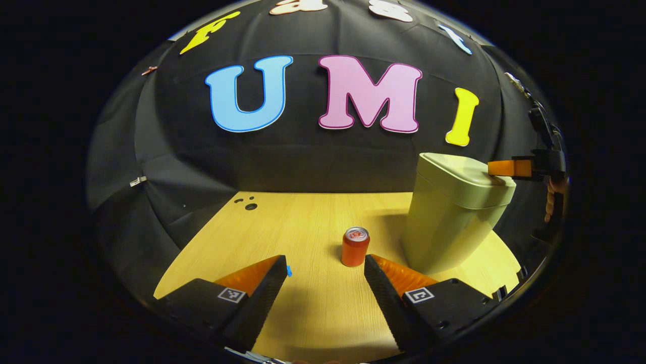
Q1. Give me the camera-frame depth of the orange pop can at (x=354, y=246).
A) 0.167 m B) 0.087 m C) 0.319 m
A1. C)

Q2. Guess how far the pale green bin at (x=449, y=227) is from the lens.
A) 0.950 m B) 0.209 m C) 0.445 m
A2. B)

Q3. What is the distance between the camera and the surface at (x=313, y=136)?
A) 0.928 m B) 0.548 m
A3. B)

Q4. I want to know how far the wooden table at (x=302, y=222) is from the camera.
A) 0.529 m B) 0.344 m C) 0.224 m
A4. A)

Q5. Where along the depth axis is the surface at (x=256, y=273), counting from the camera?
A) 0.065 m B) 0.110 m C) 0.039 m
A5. B)

